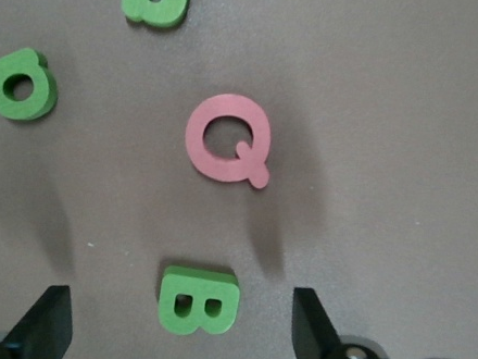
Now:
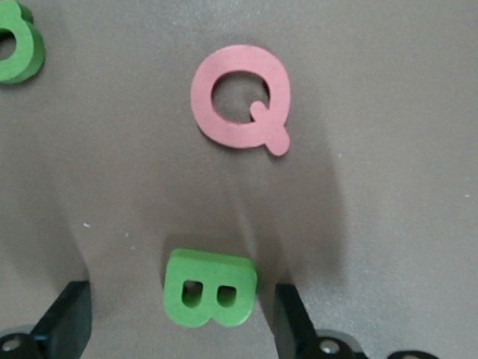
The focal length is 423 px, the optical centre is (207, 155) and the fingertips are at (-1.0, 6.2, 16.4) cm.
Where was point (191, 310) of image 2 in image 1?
[182, 319]
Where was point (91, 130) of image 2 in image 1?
[97, 161]
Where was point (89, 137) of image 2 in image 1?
[95, 168]
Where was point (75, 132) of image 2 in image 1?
[82, 163]
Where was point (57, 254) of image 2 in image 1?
[63, 269]
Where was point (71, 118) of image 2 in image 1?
[79, 151]
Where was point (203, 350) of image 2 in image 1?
[191, 355]
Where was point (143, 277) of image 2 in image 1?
[140, 291]
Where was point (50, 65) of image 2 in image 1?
[61, 105]
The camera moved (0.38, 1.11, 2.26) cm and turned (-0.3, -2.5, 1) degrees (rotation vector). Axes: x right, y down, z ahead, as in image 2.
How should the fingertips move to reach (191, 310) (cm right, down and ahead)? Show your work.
In image 1: (182, 319)
Lens distortion: small
Without the rotation = (182, 319) rotated by (0.3, 2.5, -1) degrees = (203, 316)
Shift in x = 203 - 191 = 12 px
Pixels from centre = 203 - 207 = -4 px
Depth = (focal length * move right - pixels from centre * move ahead) / shift = (423 * 0.38 - (-4) * 2.26) / 12 = (160.74 - (-9.04)) / 12 = 169.78 / 12 = 14.1 cm
Right of the camera = (x - centre x) * depth / focal length = (191 - 207) * 14.1 / 423 = -0.5 cm
Down from the camera = (y - centre y) * depth / focal length = (310 - 155) * 14.1 / 423 = 5.2 cm
From the fingertips = (right, down, depth) - fingertips = (-0.5, 5.2, 14.1) - (-1.0, 6.2, 16.4) = (0.5, -1.0, -2.3) cm
Would closing now pinch that exact spot? maybe
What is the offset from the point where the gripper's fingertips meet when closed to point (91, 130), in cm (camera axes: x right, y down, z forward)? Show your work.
In image 1: (97, 161)
Lens distortion: small
Without the rotation = (97, 161) rotated by (0.3, 2.5, -1) degrees = (117, 160)
Shift in y = 160 - 130 = 30 px
Pixels from centre = 160 - 155 = 5 px
Depth = (focal length * move down - pixels from centre * move ahead) / shift = (423 * 1.11 - 5 * 2.26) / 30 = (469.53 - 11.3) / 30 = 458.23 / 30 = 15.3 cm
Right of the camera = (x - centre x) * depth / focal length = (91 - 207) * 15.3 / 423 = -4.2 cm
Down from the camera = (y - centre y) * depth / focal length = (130 - 155) * 15.3 / 423 = -0.9 cm
From the fingertips = (right, down, depth) - fingertips = (-4.2, -0.9, 15.3) - (-1.0, 6.2, 16.4) = (-3.2, -7.1, -1.1) cm
Would closing now pinch that exact spot? no
